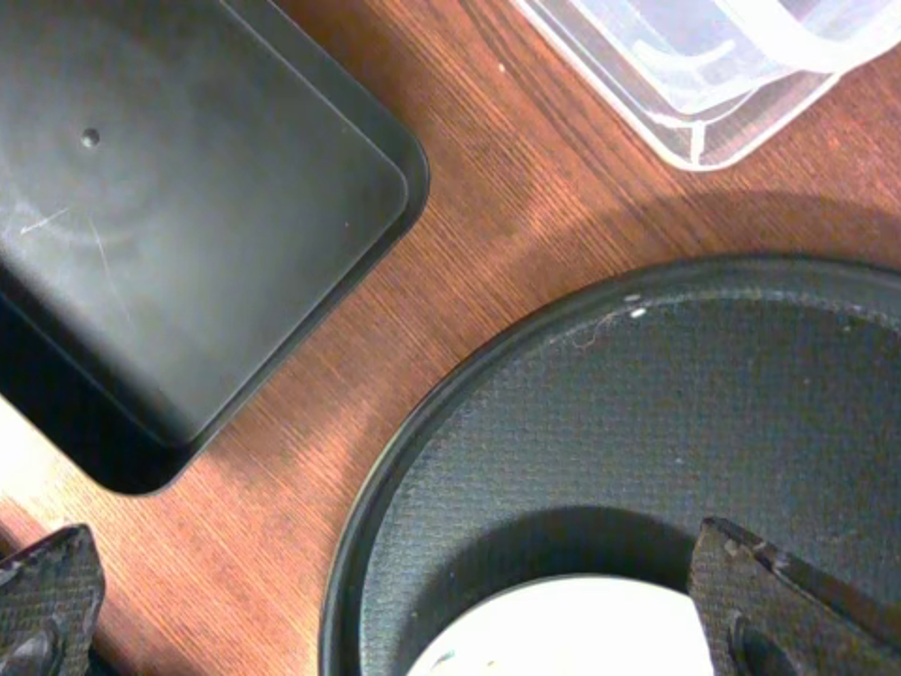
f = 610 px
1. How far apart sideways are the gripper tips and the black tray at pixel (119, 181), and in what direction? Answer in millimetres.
Left by 126 millimetres.
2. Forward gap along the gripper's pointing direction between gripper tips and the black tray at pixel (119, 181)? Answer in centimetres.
About 20.4 centimetres.
